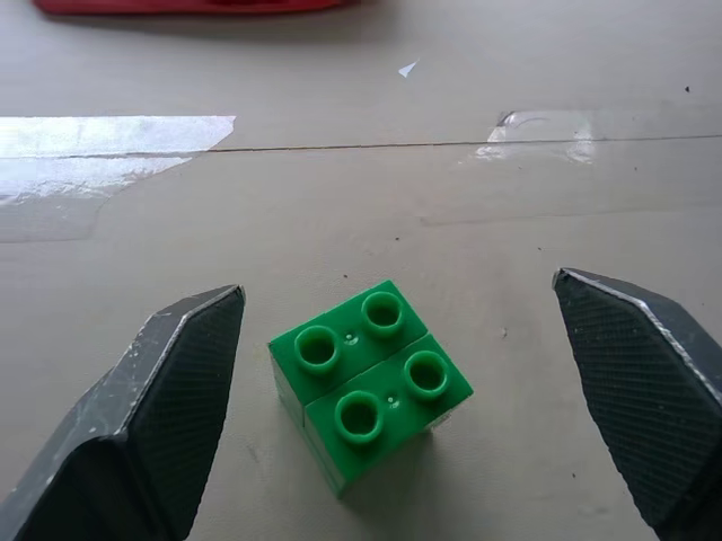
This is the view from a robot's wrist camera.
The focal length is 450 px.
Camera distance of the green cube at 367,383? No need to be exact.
Depth: 10 centimetres.
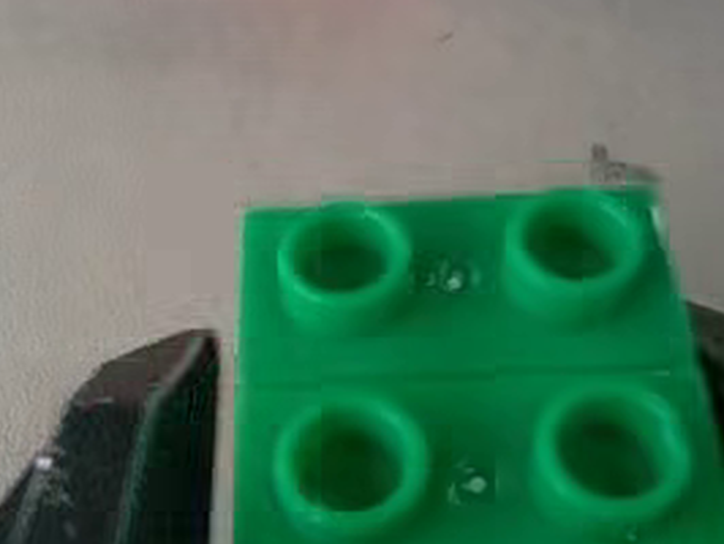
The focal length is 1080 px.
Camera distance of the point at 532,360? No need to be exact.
Depth: 8 centimetres.
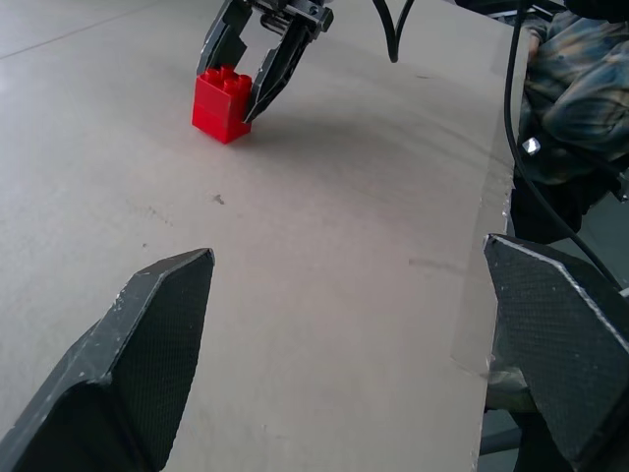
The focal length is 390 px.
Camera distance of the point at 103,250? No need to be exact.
Depth: 20 centimetres.
